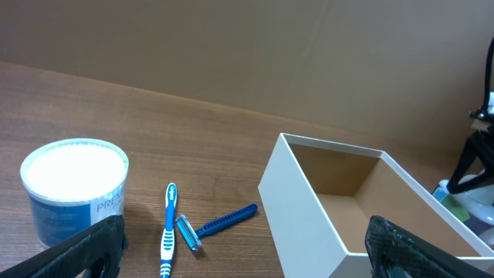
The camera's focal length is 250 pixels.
If the camera pans right, does the blue toothbrush near (172, 194) leave the frame earlier or later than whatever is at the centre right now?
A. later
B. earlier
Answer:
B
For a person standing where the camera is and facing the same way, which hand, left or right, is nearer to the blue toothbrush near (172, 194)?
A. left
B. right
Answer:
A
